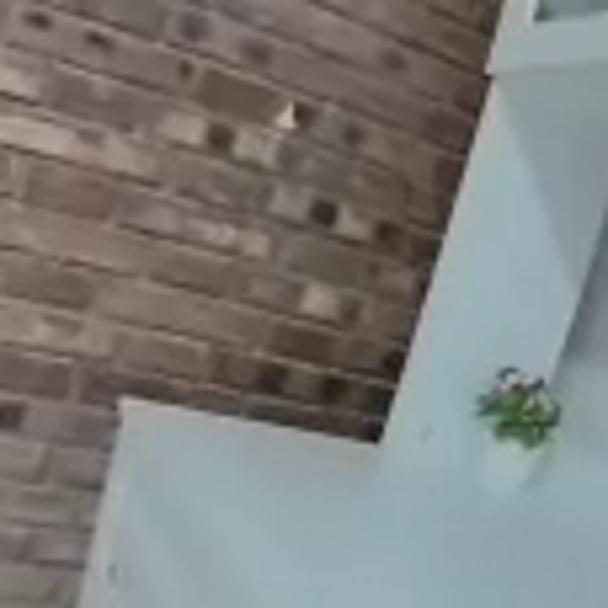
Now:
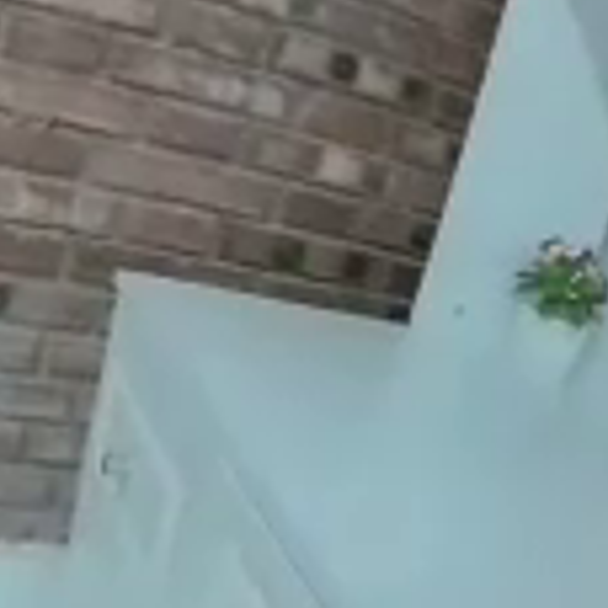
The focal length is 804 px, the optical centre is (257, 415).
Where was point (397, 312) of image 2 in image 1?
[370, 432]
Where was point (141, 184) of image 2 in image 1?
[144, 316]
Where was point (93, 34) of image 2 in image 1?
[103, 184]
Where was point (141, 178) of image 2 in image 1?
[144, 311]
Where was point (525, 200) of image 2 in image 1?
[485, 332]
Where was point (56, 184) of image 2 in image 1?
[67, 315]
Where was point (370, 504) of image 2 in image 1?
out of view
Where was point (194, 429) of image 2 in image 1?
[193, 550]
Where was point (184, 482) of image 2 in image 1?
[183, 594]
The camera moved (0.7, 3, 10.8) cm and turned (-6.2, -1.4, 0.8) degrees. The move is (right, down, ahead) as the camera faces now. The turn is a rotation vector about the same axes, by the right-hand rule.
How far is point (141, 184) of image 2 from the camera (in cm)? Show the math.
In image 1: (144, 316)
Lens distortion: too large to triangulate
Depth ~ 89.7 cm
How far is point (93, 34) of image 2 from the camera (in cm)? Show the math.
In image 1: (103, 184)
Lens distortion: too large to triangulate
Depth ~ 81.3 cm
